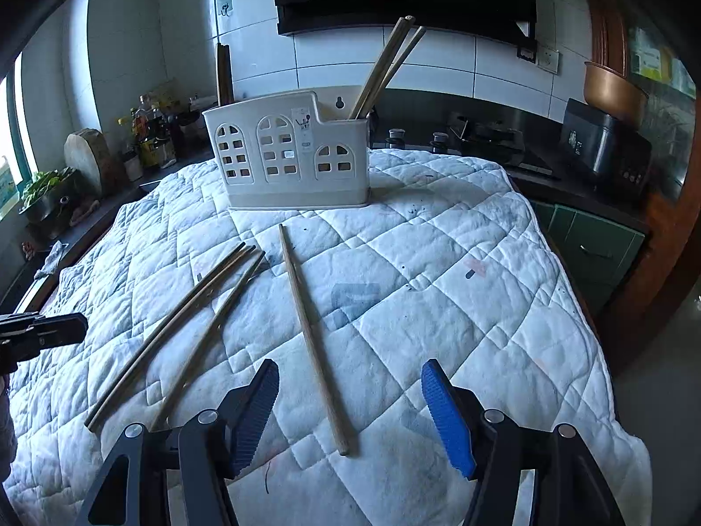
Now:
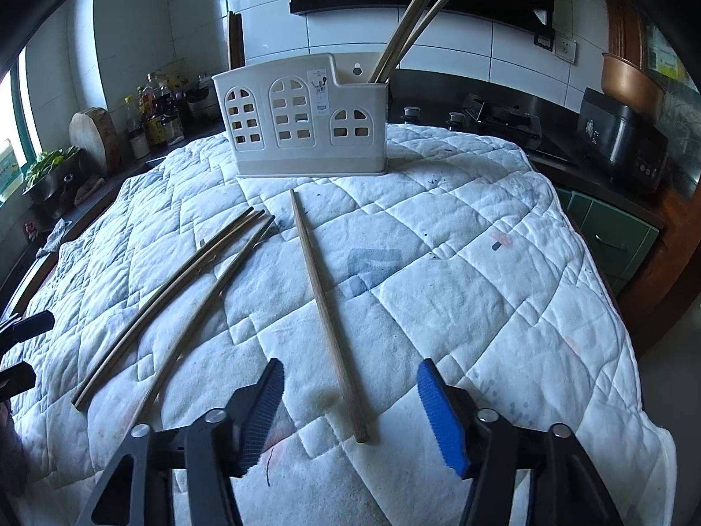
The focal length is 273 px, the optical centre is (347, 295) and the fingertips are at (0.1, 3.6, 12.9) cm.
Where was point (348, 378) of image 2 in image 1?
[332, 401]
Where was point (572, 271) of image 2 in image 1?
[545, 292]
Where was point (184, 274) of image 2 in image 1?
[185, 307]
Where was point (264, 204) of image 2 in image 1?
[255, 239]
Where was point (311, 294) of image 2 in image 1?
[299, 327]
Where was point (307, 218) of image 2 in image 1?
[294, 253]
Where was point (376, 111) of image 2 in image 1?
[357, 146]
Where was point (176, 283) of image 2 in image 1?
[178, 316]
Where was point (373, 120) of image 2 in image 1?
[355, 155]
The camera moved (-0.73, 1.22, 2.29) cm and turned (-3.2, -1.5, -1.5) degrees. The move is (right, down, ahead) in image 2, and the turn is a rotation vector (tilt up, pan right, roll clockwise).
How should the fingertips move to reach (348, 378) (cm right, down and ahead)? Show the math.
In image 1: (332, 401)
Lens distortion: too large to triangulate
Depth ≈ 13.5 cm
Right of the camera ≈ 0.0 cm
Down from the camera ≈ 4.3 cm
From the fingertips = (right, down, depth) - fingertips = (0.0, 4.3, 13.5) - (0.1, 3.6, 12.9) = (-0.1, 0.7, 0.6) cm
Would the fingertips close on that exact spot? yes
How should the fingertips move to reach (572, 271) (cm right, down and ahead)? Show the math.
In image 1: (545, 292)
Lens distortion: too large to triangulate
Depth ≈ 17.6 cm
Right of the camera ≈ 19.5 cm
Down from the camera ≈ -2.1 cm
From the fingertips = (right, down, depth) - fingertips = (19.5, -2.1, 17.6) - (0.1, 3.6, 12.9) = (19.4, -5.7, 4.7) cm
Would the fingertips close on that exact spot? no
